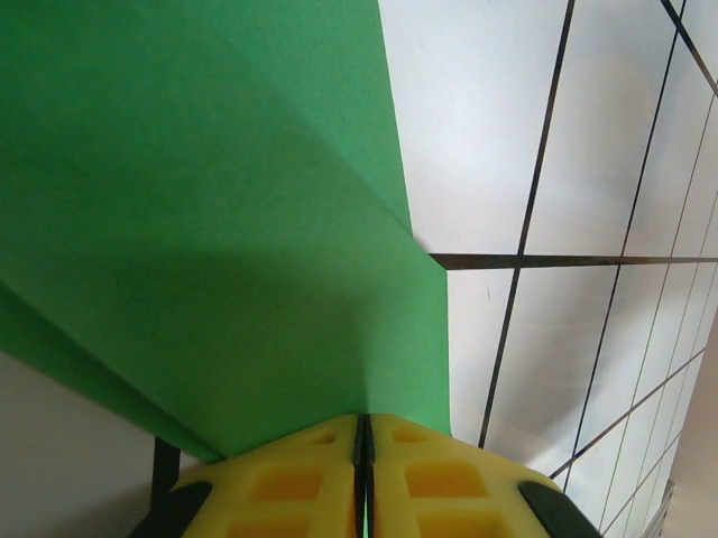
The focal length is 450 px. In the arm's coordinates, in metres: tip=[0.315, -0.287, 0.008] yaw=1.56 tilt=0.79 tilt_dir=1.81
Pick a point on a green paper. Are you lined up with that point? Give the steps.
Green paper: pixel (193, 226)
Spot straight below the gripper: (359, 430)
Offset right in the image ~ -0.032 m
Offset up in the image ~ 0.049 m
Image right, in the arm's axes = (cos(yaw), sin(yaw)) = (cos(1.56), sin(1.56)) = (0.011, 1.000)
Image up, in the arm's axes = (-sin(yaw), cos(yaw)) = (-1.000, 0.011)
Move = offset right * image right + offset up * image up = -0.032 * (0.011, 1.000) + 0.049 * (-1.000, 0.011) = (-0.049, -0.031) m
New position = tip + move = (0.315, -0.287) + (-0.049, -0.031) = (0.266, -0.318) m
Distance to move = sqrt((-0.049)**2 + (-0.031)**2) = 0.058 m
Lined up (within 0.02 m)? 0.058 >= 0.02, so no
